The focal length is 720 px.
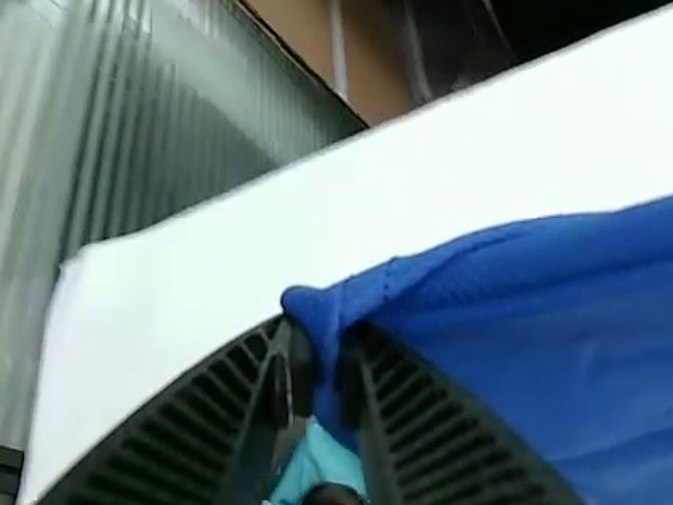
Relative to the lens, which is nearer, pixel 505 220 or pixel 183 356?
pixel 505 220

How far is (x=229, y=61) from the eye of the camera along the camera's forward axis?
1.156m

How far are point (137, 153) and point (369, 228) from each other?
0.483 meters

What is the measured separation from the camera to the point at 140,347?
580 mm

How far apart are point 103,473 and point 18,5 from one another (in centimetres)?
84.9

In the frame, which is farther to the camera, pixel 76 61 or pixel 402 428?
pixel 76 61

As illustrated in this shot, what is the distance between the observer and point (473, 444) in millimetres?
95

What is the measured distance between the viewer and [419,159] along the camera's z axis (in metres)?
0.519

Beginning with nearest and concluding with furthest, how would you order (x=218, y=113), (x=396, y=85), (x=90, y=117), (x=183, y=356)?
(x=183, y=356), (x=90, y=117), (x=218, y=113), (x=396, y=85)

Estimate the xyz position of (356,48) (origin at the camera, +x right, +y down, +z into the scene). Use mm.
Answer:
(44, -444, 1559)

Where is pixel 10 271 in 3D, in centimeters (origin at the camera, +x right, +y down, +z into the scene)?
(-30.8, 1.8, 69.9)

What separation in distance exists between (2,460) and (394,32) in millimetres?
1524

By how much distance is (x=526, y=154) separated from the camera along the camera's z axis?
0.473 m

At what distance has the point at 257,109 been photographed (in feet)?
3.910

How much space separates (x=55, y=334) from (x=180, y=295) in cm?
13.8

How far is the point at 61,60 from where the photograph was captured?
0.841 meters

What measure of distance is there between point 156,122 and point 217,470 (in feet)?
2.985

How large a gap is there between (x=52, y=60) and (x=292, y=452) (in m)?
0.594

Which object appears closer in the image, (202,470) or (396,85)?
(202,470)

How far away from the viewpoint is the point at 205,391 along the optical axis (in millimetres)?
110

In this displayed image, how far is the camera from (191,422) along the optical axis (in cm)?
10.2

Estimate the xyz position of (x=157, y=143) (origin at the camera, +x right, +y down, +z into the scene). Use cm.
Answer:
(-23.2, -14.2, 94.3)

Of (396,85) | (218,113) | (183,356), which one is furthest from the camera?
(396,85)
